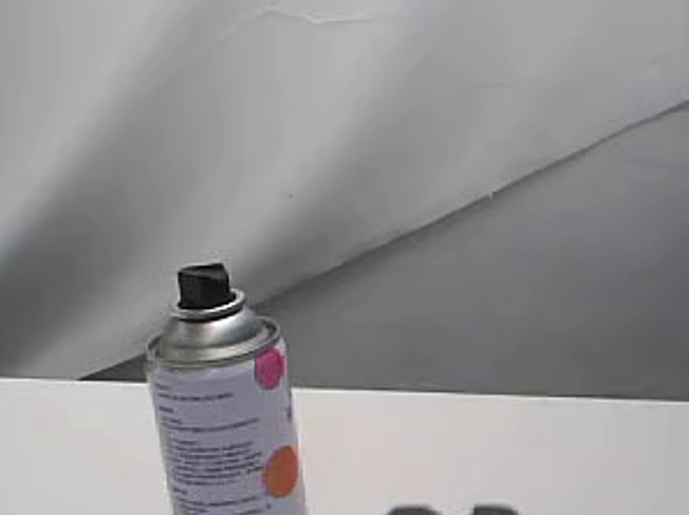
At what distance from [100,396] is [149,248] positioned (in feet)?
0.99

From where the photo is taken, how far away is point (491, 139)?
968 mm

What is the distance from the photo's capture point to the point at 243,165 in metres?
1.03

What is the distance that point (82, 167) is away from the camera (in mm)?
1059

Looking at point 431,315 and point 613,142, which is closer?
point 613,142

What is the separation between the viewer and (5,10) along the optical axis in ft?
3.40

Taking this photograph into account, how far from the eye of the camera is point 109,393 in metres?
0.80

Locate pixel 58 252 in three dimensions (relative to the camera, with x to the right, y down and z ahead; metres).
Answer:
(-0.266, -0.003, 1.100)

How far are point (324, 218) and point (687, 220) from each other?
12.45 inches

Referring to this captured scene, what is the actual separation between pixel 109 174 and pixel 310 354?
24.5 cm

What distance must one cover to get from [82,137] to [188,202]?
0.11 meters

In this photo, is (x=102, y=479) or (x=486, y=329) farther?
(x=486, y=329)

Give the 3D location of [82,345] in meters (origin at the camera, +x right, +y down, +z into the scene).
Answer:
(-0.255, 0.087, 1.137)

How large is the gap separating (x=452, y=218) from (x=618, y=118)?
168 mm

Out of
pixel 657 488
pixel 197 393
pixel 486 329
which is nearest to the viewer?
pixel 197 393

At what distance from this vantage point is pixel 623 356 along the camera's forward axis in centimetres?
99.7

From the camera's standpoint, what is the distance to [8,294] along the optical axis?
1.12 m

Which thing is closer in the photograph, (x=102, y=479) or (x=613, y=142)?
(x=102, y=479)

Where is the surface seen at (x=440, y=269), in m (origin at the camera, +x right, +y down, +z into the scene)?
(0.086, 0.010, 1.020)

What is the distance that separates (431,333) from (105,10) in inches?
15.66

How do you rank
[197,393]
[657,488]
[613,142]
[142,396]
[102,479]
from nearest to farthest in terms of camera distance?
[197,393]
[657,488]
[102,479]
[142,396]
[613,142]

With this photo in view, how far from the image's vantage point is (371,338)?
106.1 centimetres

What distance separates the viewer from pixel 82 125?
104.2 centimetres
